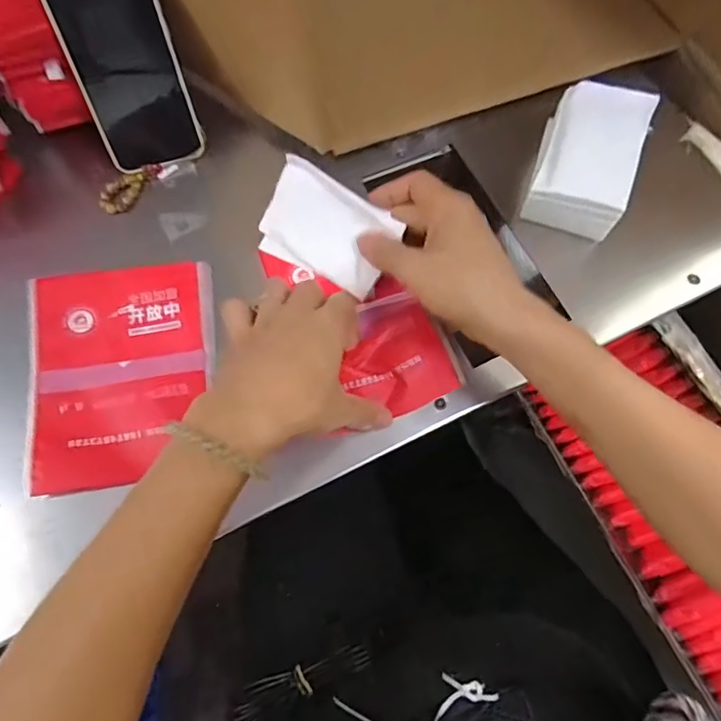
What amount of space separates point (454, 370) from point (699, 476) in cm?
16.2

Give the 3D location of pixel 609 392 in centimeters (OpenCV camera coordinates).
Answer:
(13.6, 1.7, 28.4)

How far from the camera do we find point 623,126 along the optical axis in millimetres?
377

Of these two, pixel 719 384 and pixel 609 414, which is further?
pixel 719 384

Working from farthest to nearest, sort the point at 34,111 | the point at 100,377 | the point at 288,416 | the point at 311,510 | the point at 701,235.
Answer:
the point at 311,510
the point at 701,235
the point at 34,111
the point at 100,377
the point at 288,416

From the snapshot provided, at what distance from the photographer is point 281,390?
261mm

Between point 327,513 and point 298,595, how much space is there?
85 millimetres

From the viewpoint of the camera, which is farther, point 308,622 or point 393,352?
point 308,622

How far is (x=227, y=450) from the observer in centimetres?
23.4

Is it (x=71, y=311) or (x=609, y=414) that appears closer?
(x=609, y=414)

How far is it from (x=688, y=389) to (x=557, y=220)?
6.62 inches

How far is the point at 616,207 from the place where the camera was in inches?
14.39

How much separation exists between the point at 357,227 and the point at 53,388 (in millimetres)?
245

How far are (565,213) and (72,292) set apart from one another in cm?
37.4

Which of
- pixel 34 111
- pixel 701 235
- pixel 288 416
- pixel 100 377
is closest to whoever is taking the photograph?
pixel 288 416

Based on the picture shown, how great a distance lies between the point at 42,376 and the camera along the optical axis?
36.7cm

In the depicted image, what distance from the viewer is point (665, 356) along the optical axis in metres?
0.417

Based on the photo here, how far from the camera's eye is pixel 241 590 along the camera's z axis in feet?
1.608

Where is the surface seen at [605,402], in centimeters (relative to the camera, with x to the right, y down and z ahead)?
(13.5, 2.3, 28.6)

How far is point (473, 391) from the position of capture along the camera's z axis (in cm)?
42.4

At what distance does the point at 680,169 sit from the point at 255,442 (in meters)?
0.449

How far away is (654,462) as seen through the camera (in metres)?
0.282

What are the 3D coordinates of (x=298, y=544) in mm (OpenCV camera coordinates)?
(-64, 189, 533)
